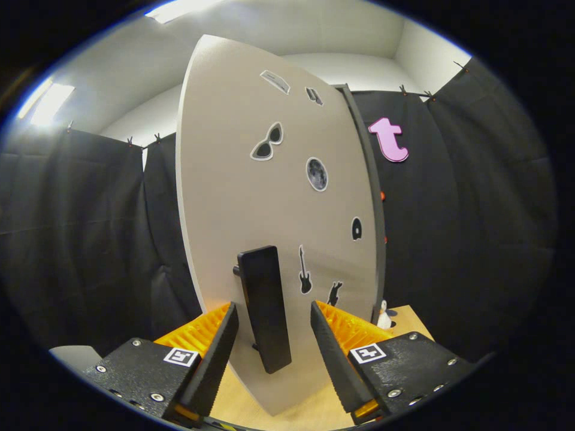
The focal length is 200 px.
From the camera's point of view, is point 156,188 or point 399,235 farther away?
point 156,188
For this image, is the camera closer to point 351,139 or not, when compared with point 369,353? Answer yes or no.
no
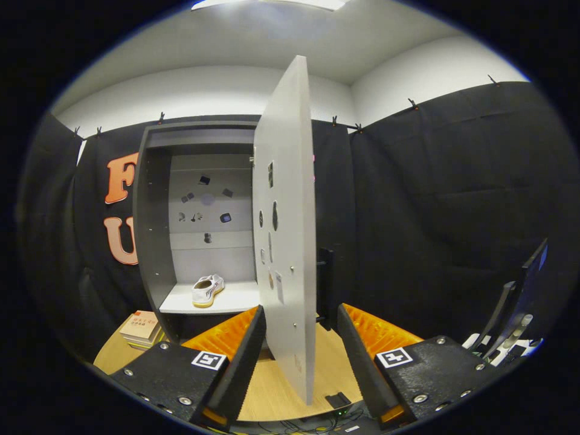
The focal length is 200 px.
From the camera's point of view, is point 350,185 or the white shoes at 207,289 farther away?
point 350,185
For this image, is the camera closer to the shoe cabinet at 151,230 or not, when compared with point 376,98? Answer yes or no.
yes
